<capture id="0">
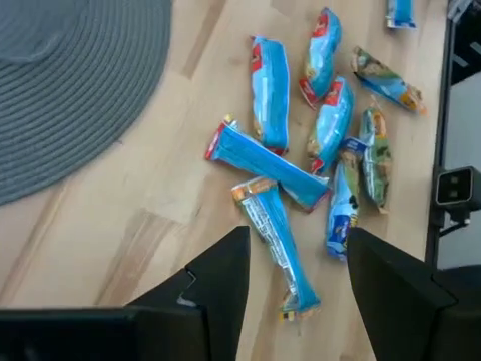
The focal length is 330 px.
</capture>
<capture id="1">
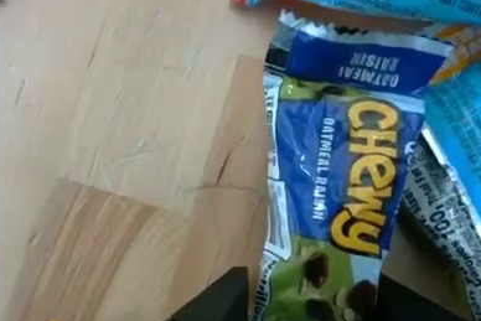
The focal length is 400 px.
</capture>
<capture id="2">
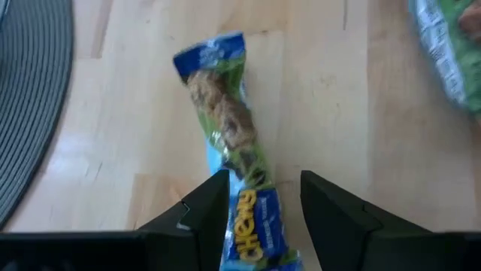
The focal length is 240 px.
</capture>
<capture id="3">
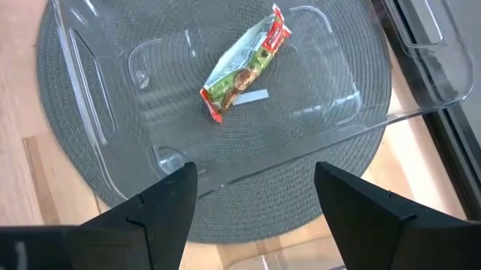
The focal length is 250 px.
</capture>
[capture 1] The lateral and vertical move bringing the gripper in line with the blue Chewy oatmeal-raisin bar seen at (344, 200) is 6 millimeters to the right and 29 millimeters up.
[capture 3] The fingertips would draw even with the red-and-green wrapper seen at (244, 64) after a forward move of 143 millimeters.
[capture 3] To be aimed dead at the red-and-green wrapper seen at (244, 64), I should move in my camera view up.
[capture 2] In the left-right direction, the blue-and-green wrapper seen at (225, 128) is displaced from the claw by 19 millimeters to the left.
